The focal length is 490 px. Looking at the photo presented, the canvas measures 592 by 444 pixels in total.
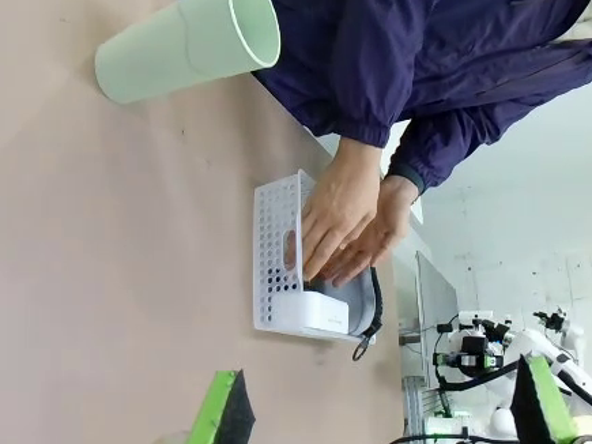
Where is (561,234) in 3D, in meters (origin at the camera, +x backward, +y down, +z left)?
(-3.260, 0.083, -1.952)

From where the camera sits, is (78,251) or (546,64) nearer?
(78,251)

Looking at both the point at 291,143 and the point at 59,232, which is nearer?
the point at 59,232

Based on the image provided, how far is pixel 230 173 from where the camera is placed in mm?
628

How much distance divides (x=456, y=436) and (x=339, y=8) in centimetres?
175.7

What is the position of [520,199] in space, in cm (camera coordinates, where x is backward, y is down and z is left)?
(-348.7, -18.4, -171.2)

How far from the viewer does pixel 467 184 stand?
3669 millimetres

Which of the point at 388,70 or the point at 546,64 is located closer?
the point at 388,70

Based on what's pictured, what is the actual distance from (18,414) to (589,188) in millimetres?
3832

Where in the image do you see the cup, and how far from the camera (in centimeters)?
(188, 37), 37.3 centimeters

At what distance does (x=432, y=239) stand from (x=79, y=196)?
11.654 ft

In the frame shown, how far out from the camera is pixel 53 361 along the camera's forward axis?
0.338 metres

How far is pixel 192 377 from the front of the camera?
48.7 cm

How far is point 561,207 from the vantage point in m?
3.317

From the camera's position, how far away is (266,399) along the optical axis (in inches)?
23.78

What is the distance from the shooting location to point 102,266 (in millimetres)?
408

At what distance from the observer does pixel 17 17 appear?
13.49 inches

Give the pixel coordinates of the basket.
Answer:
(267,247)

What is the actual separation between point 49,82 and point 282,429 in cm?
50.7
